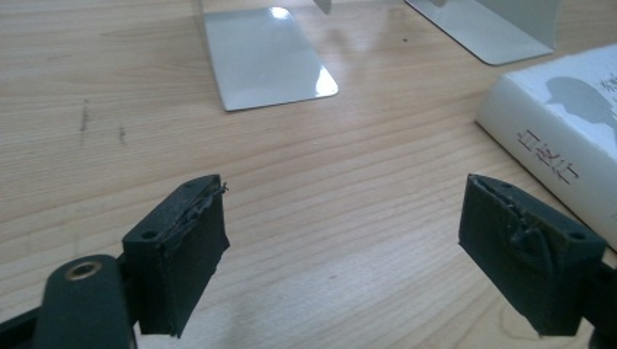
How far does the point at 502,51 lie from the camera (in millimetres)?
290

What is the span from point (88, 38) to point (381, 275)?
272mm

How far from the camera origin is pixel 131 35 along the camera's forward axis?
0.250m

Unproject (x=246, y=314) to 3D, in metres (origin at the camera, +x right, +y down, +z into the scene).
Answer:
(-0.026, 0.060, 0.134)

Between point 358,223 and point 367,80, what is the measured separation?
0.417 ft

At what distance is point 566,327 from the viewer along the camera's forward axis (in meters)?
0.065

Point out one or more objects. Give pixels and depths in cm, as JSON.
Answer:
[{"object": "metal stand", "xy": [265, 60], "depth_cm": 24.5}, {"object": "book", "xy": [560, 138], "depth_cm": 17.4}]

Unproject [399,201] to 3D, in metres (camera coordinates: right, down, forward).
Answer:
(0.051, 0.015, 0.178)

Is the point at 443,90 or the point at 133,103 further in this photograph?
the point at 443,90

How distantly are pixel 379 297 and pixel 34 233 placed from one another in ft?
0.533

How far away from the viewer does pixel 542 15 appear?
299 millimetres

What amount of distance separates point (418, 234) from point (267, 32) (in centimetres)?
20.7

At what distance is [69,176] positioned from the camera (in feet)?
0.545

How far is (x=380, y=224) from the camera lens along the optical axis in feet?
0.549

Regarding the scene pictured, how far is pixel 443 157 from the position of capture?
0.663 ft

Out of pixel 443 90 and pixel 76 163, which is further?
pixel 443 90

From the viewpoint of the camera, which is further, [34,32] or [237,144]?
[34,32]

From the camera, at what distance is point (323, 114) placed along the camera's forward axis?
21.6cm
